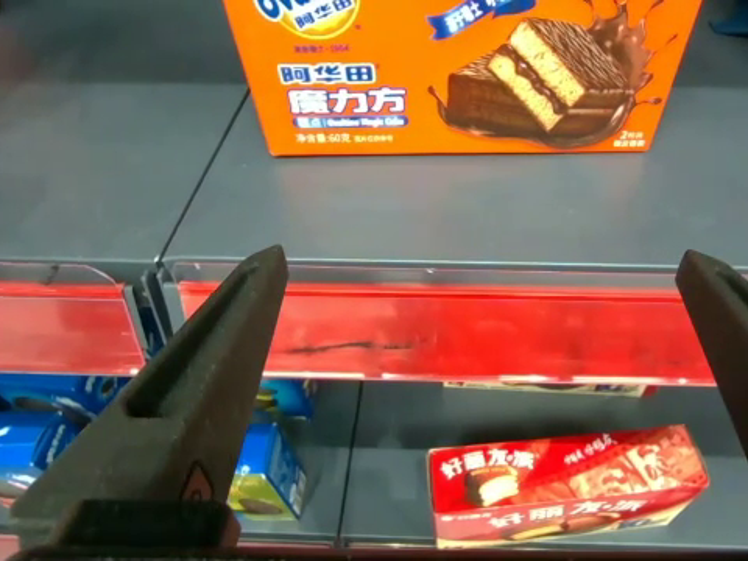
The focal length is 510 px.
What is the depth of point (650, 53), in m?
0.201
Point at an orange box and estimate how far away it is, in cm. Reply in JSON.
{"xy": [452, 72], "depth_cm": 20.6}
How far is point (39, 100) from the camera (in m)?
0.264
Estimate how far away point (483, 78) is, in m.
0.208
